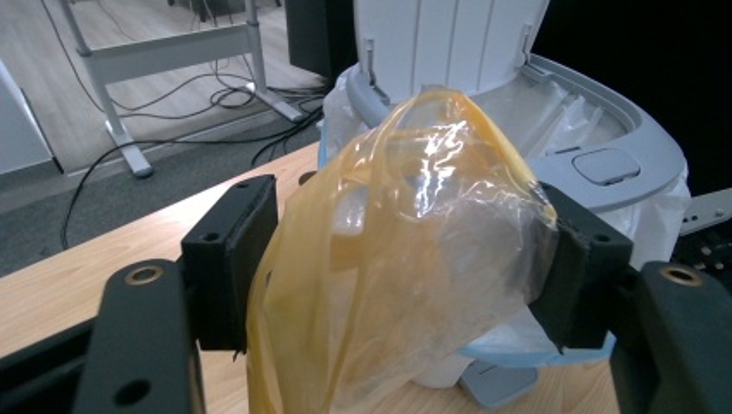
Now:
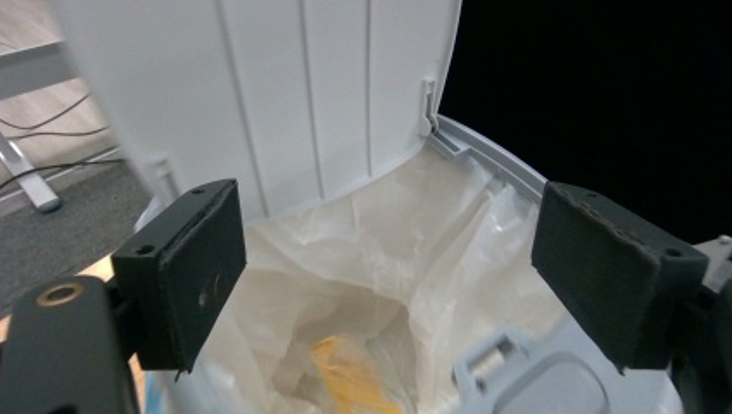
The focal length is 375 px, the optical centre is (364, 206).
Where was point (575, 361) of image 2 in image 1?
[623, 155]
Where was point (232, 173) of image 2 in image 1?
[401, 61]
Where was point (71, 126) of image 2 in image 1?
[165, 111]
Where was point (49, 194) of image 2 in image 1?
[144, 163]
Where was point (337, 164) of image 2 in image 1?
[459, 74]
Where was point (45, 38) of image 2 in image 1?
[146, 36]
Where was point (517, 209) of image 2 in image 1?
[584, 113]
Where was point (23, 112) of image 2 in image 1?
[127, 96]
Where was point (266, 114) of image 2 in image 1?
[429, 24]
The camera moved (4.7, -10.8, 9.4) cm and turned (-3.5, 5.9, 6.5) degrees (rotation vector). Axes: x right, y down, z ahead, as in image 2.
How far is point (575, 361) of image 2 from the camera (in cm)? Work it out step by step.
Match in image 1: (623, 155)
Lens distortion: small
Without the rotation = (623, 155) rotated by (3.5, -5.9, -6.5) degrees = (564, 110)
Shift in y = 110 - 361 = -251 px
Pixels from centre = 110 - 206 = -96 px
Depth = (focal length * move down - pixels from centre * move ahead) / shift = (375 * (-10.8) - (-96) * 9.4) / (-251) = (-4050 - (-902.4)) / (-251) = -3147.6 / (-251) = 12.5 cm
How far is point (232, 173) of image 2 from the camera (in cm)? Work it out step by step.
Match in image 1: (401, 61)
Lens distortion: small
Without the rotation = (401, 61) rotated by (3.5, -5.9, -6.5) degrees = (344, 33)
Shift in y = 33 - 173 = -140 px
Pixels from centre = 33 - 206 = -173 px
Depth = (focal length * move down - pixels from centre * move ahead) / shift = (375 * (-10.8) - (-173) * 9.4) / (-140) = (-4050 - (-1626.2)) / (-140) = -2423.8 / (-140) = 17.3 cm
